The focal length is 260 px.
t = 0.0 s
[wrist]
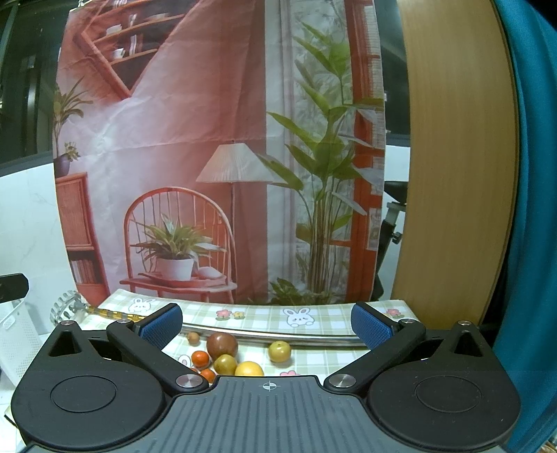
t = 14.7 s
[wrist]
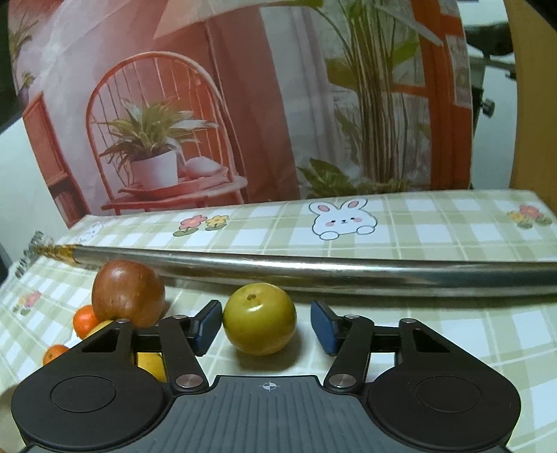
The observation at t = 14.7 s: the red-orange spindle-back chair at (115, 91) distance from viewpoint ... 45cm
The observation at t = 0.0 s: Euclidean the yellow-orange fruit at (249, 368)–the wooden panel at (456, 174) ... 62cm
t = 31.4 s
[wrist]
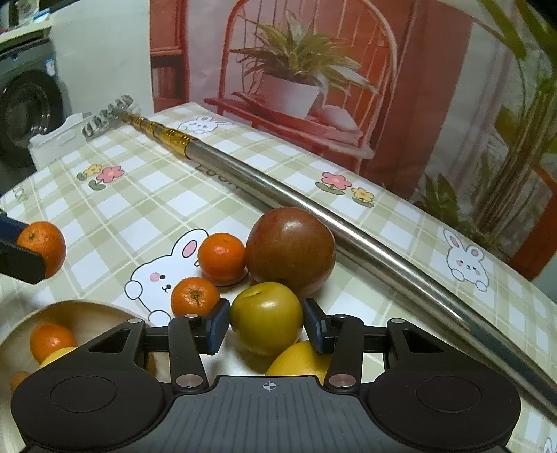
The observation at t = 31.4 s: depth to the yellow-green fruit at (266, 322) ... 13cm
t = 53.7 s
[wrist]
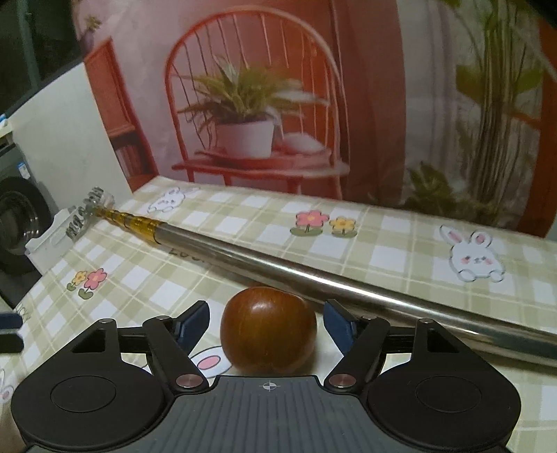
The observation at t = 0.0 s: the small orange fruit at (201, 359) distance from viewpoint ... 48cm
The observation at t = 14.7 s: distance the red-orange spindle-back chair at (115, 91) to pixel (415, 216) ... 64cm
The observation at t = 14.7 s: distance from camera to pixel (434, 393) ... 5cm
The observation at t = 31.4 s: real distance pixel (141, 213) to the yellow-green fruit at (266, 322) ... 19cm
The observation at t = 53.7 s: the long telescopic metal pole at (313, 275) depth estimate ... 21cm
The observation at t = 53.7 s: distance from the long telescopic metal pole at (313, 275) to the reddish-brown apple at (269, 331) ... 7cm
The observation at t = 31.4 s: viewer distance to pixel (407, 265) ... 20cm
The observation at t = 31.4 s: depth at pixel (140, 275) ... 20cm
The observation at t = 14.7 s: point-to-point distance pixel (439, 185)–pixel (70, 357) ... 58cm
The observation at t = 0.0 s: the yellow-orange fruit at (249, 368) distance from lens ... 43cm
